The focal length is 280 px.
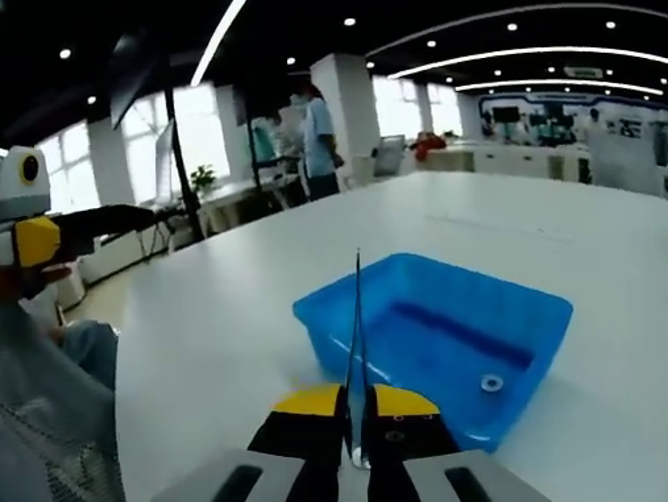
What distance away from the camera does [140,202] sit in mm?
3532

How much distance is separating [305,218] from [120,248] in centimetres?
420.6

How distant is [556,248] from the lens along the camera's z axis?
0.982 feet

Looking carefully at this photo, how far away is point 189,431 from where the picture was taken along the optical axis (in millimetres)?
156

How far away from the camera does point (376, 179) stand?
7.583 ft

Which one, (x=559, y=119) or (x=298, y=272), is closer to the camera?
(x=298, y=272)

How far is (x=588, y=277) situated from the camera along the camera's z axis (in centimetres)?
21.9

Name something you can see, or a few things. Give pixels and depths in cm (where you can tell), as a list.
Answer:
- tweezers [357, 323]
- blue container [456, 270]: 20.5 cm

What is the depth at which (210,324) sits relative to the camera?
29.7cm

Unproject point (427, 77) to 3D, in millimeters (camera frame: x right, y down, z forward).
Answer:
(1915, -3712, 4826)

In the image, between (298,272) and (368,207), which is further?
(368,207)

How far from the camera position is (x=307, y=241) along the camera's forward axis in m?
0.514

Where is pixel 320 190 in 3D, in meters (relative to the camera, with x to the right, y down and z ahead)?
(-0.110, -0.490, 2.220)

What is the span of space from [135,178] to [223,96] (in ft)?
6.336

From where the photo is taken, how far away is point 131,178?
3.371 meters

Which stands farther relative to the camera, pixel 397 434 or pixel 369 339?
pixel 369 339

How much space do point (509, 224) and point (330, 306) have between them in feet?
1.217

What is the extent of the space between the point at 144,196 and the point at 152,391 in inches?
176.26
